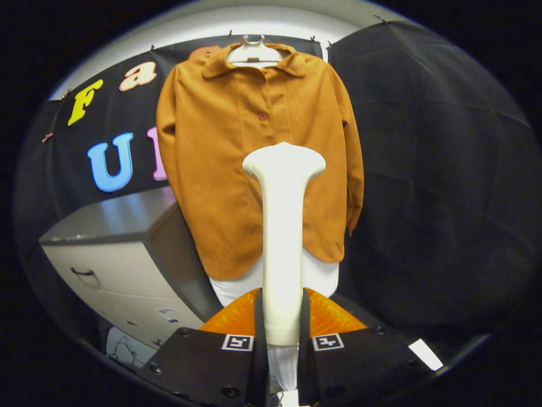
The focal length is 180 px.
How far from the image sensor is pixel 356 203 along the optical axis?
477mm

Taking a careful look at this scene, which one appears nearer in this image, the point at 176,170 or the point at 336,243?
the point at 176,170

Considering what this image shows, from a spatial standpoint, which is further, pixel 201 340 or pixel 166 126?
pixel 166 126

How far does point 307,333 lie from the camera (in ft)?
0.23

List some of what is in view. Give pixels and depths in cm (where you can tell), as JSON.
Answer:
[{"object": "pale drawer cabinet", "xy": [127, 265]}, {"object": "garment steamer", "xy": [283, 226], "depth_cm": 13.4}, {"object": "pale hanger", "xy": [253, 53]}, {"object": "shirt", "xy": [221, 151], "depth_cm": 34.0}]

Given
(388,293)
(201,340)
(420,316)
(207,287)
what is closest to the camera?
(201,340)

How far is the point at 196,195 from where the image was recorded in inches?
13.35

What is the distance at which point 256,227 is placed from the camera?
38.7 centimetres

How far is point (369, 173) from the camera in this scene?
0.75m

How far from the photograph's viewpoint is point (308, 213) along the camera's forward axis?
0.39 meters

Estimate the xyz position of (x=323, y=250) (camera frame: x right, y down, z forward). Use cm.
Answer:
(12.3, 12.7, 40.8)

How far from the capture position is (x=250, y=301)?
111 mm

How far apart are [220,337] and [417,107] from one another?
0.82m

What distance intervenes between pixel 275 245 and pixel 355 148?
393 millimetres

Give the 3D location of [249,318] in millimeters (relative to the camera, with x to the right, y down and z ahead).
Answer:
(-14, 76, 87)

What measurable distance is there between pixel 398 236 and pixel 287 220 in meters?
0.72

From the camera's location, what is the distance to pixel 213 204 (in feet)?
1.15

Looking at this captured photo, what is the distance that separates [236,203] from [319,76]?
1.293 feet
